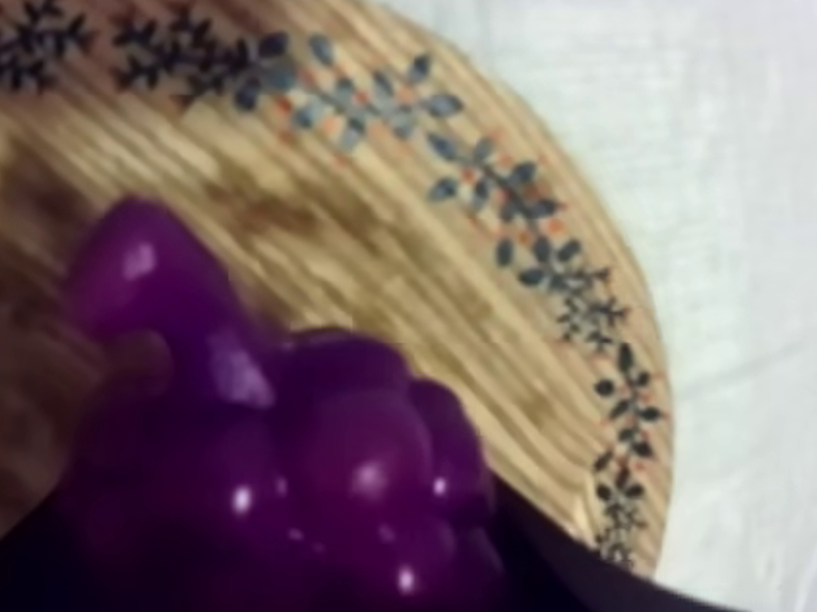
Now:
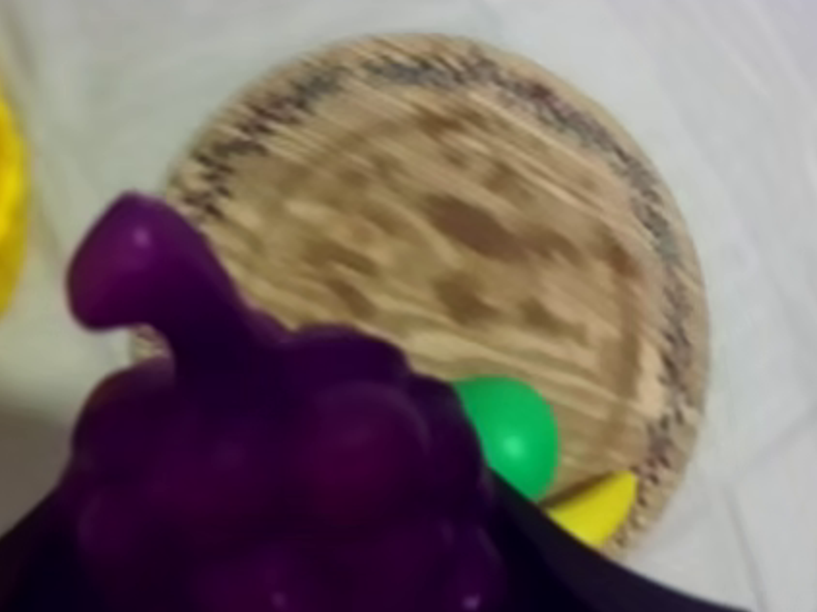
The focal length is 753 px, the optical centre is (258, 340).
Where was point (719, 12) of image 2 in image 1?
out of view
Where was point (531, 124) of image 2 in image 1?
[472, 255]
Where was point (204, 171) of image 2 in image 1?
out of view
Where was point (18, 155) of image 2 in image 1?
out of view
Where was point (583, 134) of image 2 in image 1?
[571, 302]
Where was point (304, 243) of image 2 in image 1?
out of view
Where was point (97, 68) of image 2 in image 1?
out of view
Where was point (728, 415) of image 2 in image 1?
out of view
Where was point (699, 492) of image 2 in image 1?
out of view
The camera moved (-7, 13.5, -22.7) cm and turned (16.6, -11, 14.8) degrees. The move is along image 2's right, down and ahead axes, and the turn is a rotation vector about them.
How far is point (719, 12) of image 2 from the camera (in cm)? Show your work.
In image 1: out of view, so can't triangulate
Estimated depth ≈ 42.9 cm
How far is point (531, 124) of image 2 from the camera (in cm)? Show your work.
In image 1: (472, 255)
Lens distortion: too large to triangulate
Estimated depth ≈ 39.6 cm
